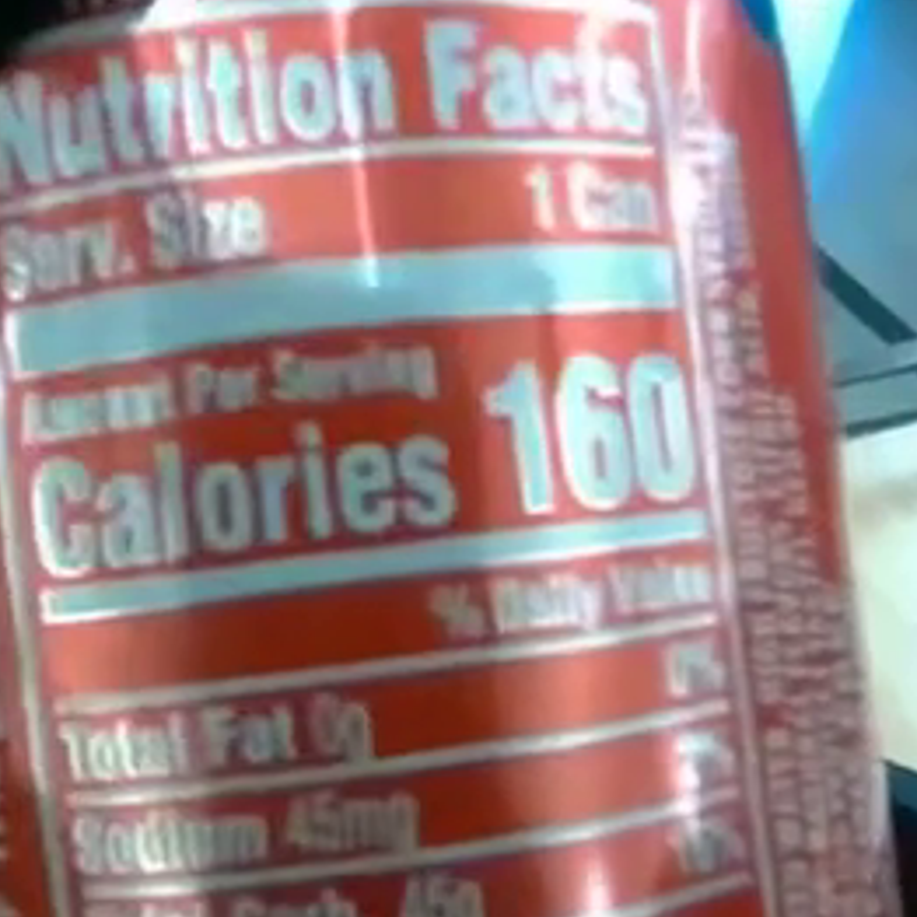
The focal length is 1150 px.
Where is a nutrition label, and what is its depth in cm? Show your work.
Pixel: (428, 901)
Opposite edges: (13, 635), (732, 593)
Span in pixels = sqrt((732 - 13)^2 + (635 - 593)^2) = 720 px
Physical span ≈ 3.6 cm
Distance = focal length * physical span / span in pixels = 1150 * 3.6 / 720 = 5.8 cm
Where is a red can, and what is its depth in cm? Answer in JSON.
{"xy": [288, 418], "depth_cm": 5.3}
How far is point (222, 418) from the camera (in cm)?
5.3
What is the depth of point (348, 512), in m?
0.054
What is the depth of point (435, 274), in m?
0.054
